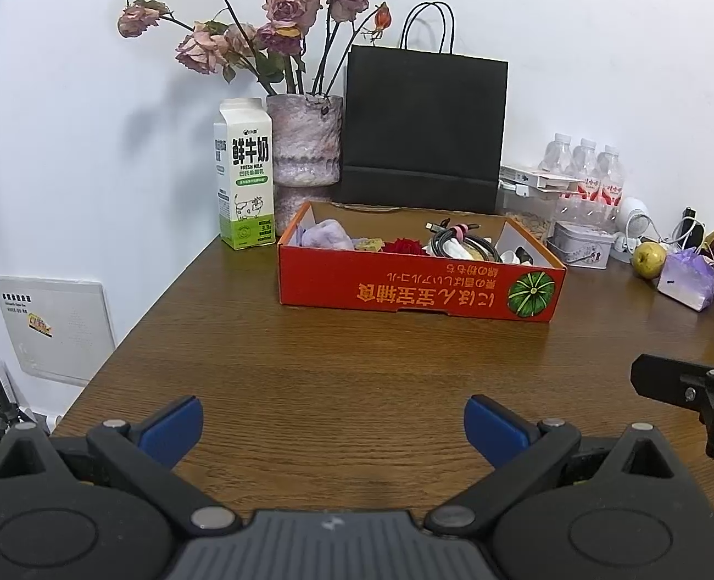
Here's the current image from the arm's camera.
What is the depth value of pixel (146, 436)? 9.6 cm.
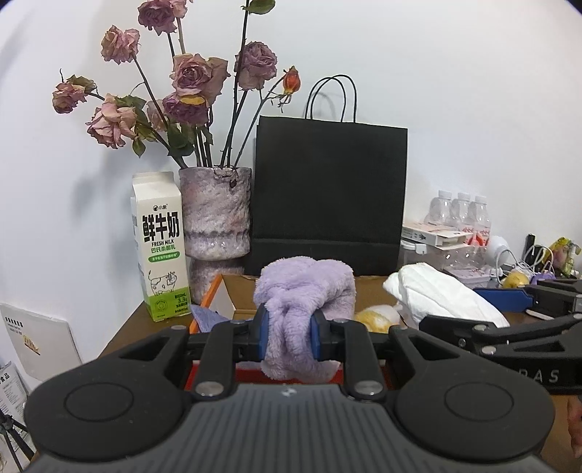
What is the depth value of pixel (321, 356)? 9.7 cm.
